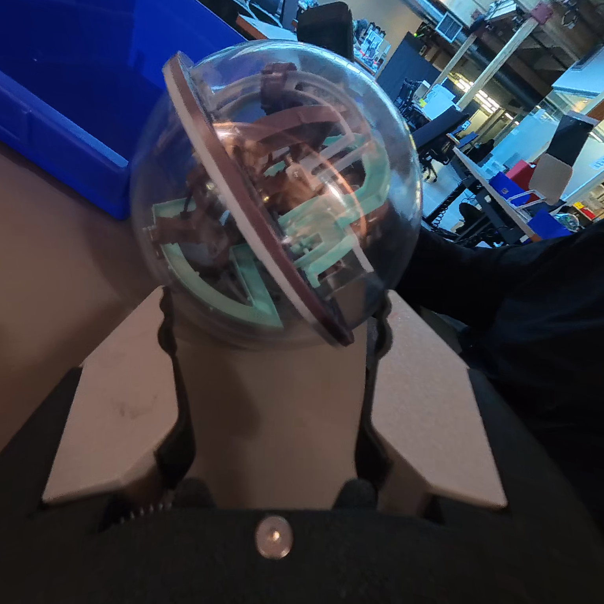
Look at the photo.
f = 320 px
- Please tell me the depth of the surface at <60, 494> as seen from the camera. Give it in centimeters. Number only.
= 5.4
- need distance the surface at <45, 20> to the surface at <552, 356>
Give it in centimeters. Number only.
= 56.5
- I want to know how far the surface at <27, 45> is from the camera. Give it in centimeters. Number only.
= 27.9
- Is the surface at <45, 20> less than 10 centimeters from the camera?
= nope
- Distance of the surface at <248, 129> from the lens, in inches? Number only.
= 4.6
